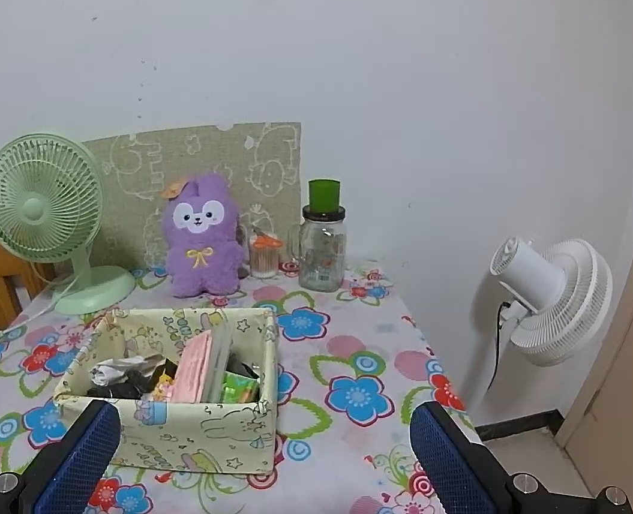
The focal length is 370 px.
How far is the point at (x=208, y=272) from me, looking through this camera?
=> 59.6 centimeters.
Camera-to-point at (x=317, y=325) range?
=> 54.0 centimeters.
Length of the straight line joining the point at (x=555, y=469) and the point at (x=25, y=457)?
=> 151.7 centimeters.
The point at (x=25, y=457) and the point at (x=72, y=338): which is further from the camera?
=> The point at (x=72, y=338).
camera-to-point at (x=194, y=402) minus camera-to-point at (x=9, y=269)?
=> -34.1 centimeters.
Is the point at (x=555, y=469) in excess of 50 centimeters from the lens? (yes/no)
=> Yes.
